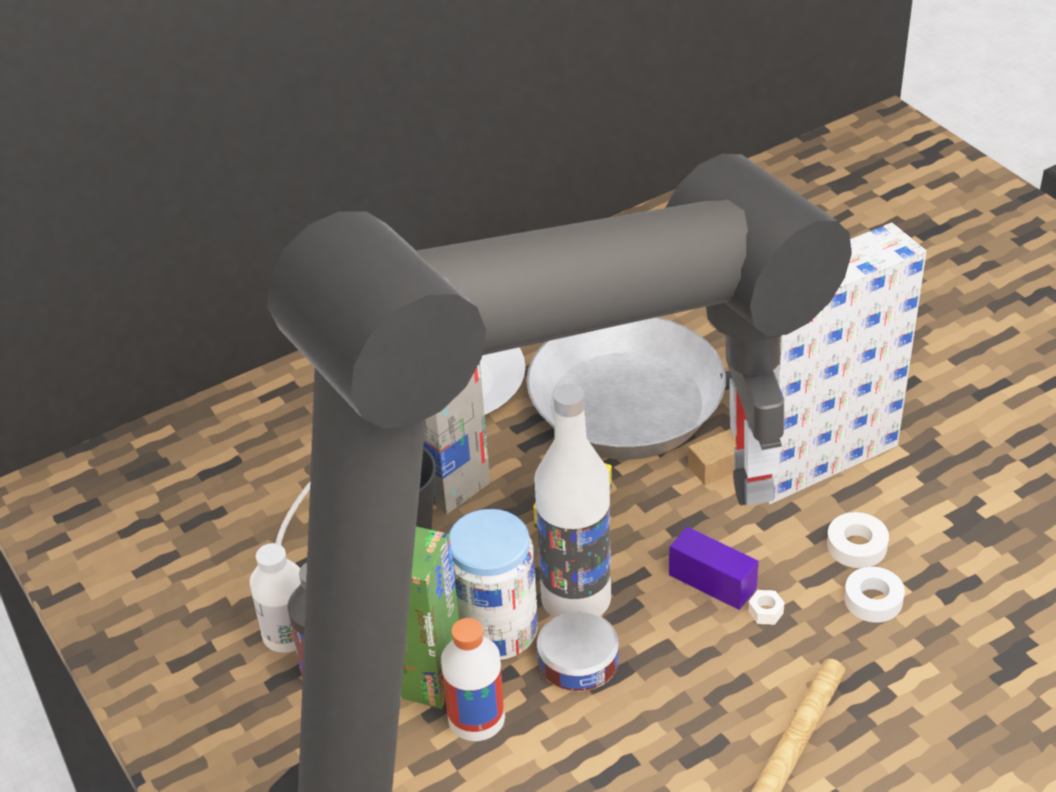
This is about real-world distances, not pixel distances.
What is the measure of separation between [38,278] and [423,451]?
475 millimetres

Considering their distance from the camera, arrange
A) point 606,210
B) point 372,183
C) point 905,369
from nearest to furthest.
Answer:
point 905,369 < point 372,183 < point 606,210

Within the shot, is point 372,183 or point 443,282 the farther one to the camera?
point 372,183

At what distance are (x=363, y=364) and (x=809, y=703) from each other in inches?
30.97

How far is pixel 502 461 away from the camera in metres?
2.013

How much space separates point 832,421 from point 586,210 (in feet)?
1.868

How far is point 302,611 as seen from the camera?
1696mm

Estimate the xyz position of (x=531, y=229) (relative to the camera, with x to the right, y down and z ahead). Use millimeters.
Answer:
(5, -225, 2288)

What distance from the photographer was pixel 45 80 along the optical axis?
176.6cm

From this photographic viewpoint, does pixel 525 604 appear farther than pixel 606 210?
No

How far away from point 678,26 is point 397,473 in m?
1.183

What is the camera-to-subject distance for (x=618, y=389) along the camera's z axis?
2092 mm

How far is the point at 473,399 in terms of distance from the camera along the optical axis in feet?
6.179

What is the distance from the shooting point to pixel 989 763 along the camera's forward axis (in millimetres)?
1673

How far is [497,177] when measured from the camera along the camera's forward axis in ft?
7.213

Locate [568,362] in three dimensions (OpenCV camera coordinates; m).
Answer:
(0.051, -0.042, 2.121)

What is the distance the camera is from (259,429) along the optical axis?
6.795 ft

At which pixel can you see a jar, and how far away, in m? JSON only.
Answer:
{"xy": [495, 577], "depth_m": 1.704}
